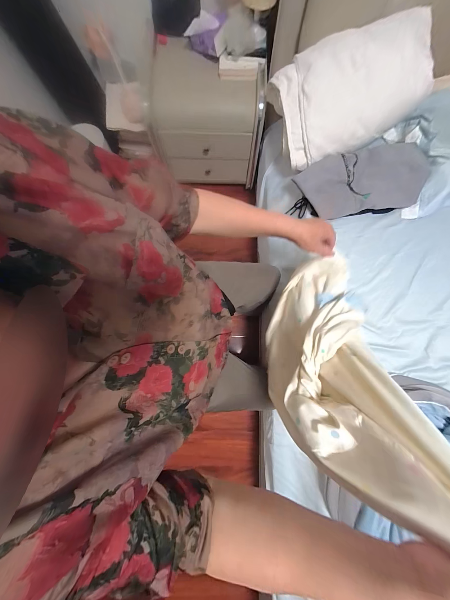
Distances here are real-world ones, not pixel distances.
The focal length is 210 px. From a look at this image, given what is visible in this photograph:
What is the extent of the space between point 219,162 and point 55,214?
3.319 feet

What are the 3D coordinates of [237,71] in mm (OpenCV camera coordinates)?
(45, -849, 798)

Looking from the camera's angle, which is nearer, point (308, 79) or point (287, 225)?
point (287, 225)

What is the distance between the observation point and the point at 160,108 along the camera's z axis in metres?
1.013

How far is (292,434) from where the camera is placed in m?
0.405

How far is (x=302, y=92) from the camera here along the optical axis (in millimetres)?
621

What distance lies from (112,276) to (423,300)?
0.837 metres

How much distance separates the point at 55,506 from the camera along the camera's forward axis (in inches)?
6.39

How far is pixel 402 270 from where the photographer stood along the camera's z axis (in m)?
0.676

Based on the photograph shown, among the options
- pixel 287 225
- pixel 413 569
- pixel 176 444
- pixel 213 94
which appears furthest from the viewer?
pixel 213 94

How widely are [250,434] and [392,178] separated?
3.640 feet

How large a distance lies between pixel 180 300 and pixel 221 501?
0.267 metres

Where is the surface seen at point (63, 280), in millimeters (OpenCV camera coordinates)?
(-122, -15, 162)

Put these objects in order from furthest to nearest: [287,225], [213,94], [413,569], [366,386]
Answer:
[213,94] > [287,225] > [366,386] > [413,569]

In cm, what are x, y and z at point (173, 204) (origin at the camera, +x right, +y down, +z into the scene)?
(-7.7, -14.2, 31.8)

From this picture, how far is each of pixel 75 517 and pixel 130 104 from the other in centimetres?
143.3

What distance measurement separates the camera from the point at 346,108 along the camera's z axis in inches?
24.18

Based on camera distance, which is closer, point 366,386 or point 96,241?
point 96,241

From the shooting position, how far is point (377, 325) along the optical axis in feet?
2.081

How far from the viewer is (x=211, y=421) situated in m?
0.994

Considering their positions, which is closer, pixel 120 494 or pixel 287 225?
pixel 120 494

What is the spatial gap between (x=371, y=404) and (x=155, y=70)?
148.7 centimetres

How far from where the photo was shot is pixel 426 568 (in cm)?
17.4
